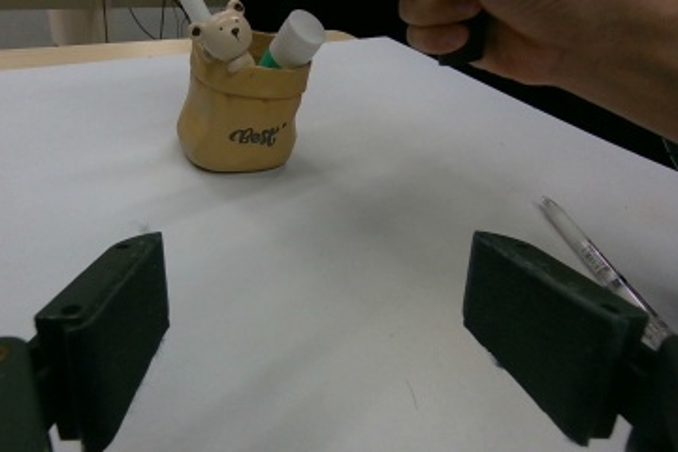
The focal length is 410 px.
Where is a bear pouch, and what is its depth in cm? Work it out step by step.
Position in the image: (236, 125)
Edge pixels: (184, 104), (294, 123)
Size in pixels = √((294 - 184)² + (123 - 104)²) = 112 px
Physical size ≈ 7.3 cm
Distance = focal length · physical size / size in pixels = 410 · 7.3 / 112 = 26.7 cm
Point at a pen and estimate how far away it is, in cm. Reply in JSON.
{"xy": [607, 275], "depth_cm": 26.6}
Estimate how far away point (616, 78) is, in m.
0.20
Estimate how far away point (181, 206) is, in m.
0.25
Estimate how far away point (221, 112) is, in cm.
25.0
